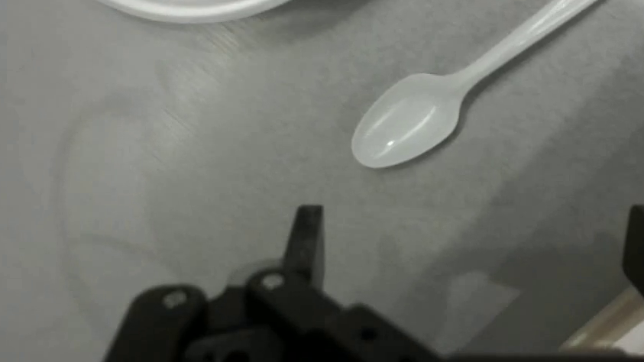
Input: Along the viewing direction, how far away is the spoon at (511, 49) (millimeters)? Return JSON.
Output: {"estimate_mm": 205}
Input: dist the spoon at (511, 49) to the table at (255, 142) (millimeters)? Return JSON.
Output: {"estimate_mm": 125}
Input: What distance separates the spot at pixel (189, 354) from the camera (millimeters)? Return JSON.
Output: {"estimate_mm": 103}
Input: distance from camera to the table at (255, 142) (millimeters)? Return JSON.
Output: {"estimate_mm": 268}
Input: The spot at pixel (1, 324) or the spot at pixel (150, 280), which one's closer? Return JSON.
Output: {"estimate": "spot at pixel (150, 280)"}
Input: Looking at this photo, what's the depth of the spot at pixel (192, 201) (millimeters)? Return JSON.
Output: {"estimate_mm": 293}
Input: If I drew a straight line from the spot at pixel (1, 324) to the spot at pixel (189, 354), how long would it be (millimeters)? Return JSON.
Output: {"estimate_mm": 338}
